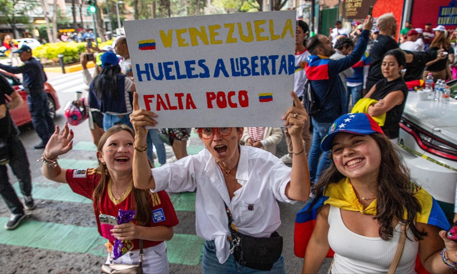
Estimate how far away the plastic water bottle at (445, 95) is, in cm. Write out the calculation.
Opposite edges: (447, 85), (444, 102)
True size: about 20.0 cm
Apparent size = sqrt((447 - 444)^2 + (102 - 85)^2) = 17 px
Focal length: about 310 px
Depth = focal length * true size / apparent size = 310 * 20.0 / 17 = 364.7 cm
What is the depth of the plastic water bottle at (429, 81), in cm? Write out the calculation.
Opposite edges: (430, 72), (428, 89)
True size: about 21.4 cm
Apparent size = sqrt((430 - 428)^2 + (89 - 72)^2) = 17 px
Depth = focal length * true size / apparent size = 310 * 21.4 / 17 = 390.2 cm
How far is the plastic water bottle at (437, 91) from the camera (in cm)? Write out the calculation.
Opposite edges: (439, 79), (435, 100)
True size: about 25.5 cm
Apparent size = sqrt((439 - 435)^2 + (100 - 79)^2) = 21 px
Depth = focal length * true size / apparent size = 310 * 25.5 / 21 = 376.4 cm
